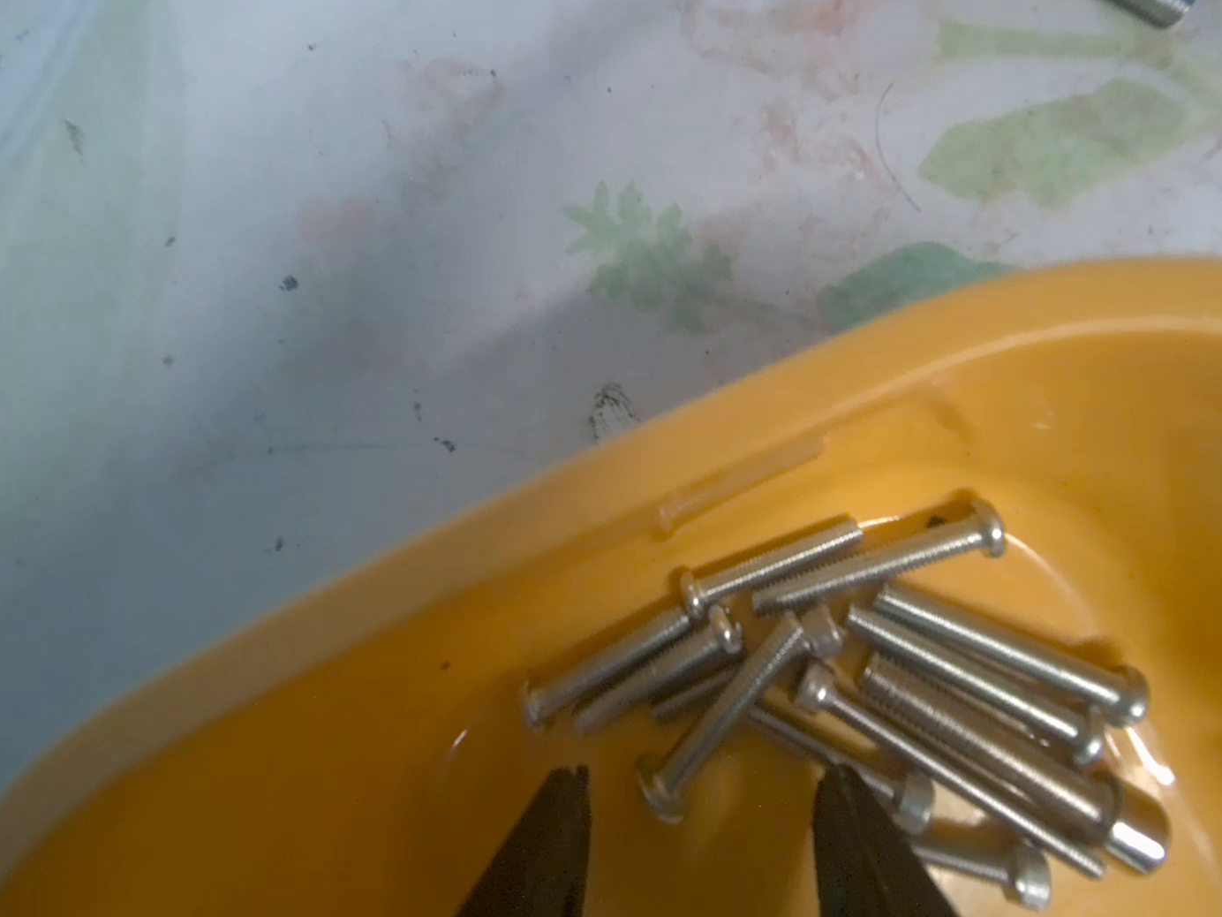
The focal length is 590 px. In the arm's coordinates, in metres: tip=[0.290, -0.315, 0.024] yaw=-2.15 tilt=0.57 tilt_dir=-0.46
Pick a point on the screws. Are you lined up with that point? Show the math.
Screws: pixel (822, 686)
Where the gripper would land: (702, 763)
Offset right in the picture ≈ 0.020 m
Offset up in the picture ≈ 0.012 m
Picture right, in the arm's axes = (cos(yaw), sin(yaw)) = (cos(-2.15), sin(-2.15)) = (-0.547, -0.837)
Picture up, in the arm's axes = (-sin(yaw), cos(yaw)) = (0.837, -0.547)
Move = offset right · picture right + offset up · picture up = 0.020 · (-0.547, -0.837) + 0.012 · (0.837, -0.547) = (-0.001, -0.023) m
New position = tip + move = (0.290, -0.315) + (-0.001, -0.023) = (0.289, -0.338) m
Distance to move = √((-0.001)² + (-0.023)²) = 0.023 m
Lined up (within 0.02 m)? 0.023 ≥ 0.02, so no
